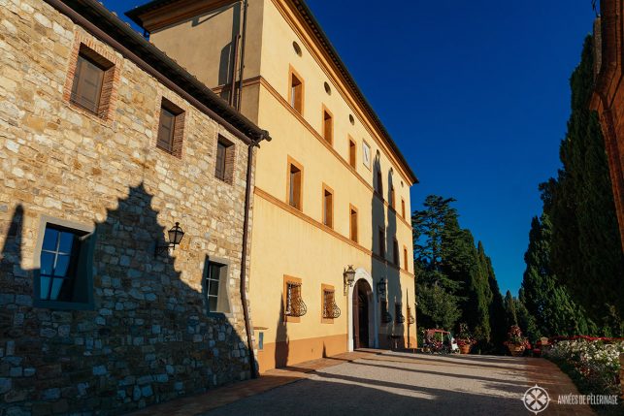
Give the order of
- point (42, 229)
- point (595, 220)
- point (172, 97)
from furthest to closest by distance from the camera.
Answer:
point (595, 220) → point (172, 97) → point (42, 229)

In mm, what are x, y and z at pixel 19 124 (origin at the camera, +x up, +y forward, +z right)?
(1173, 5578, -4107)

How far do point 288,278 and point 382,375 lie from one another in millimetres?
3722

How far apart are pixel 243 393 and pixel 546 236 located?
76.8 ft

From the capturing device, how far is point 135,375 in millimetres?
6578

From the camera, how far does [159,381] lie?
23.0ft

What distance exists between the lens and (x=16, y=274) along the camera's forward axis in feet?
17.4

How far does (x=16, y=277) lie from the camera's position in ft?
17.4

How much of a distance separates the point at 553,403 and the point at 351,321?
30.9 feet

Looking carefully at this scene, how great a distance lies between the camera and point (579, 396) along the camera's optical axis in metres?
7.57

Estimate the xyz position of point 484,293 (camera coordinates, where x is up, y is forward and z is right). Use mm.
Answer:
(-6837, 31766, 13830)

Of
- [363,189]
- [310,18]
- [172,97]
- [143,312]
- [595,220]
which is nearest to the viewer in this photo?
[143,312]

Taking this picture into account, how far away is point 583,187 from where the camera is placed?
10891 mm

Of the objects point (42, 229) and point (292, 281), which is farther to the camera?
point (292, 281)

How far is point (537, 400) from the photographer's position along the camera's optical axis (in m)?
7.26

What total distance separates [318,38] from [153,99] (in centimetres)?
930

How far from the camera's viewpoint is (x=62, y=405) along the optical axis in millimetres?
5449

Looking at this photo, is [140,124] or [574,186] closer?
[140,124]

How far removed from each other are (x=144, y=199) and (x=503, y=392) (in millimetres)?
8150

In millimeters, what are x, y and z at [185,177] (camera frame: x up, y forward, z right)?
(649, 8555, -2720)

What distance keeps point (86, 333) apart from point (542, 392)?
8.55 meters

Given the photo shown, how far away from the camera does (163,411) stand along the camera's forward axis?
6297mm

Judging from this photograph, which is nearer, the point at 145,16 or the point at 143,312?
the point at 143,312
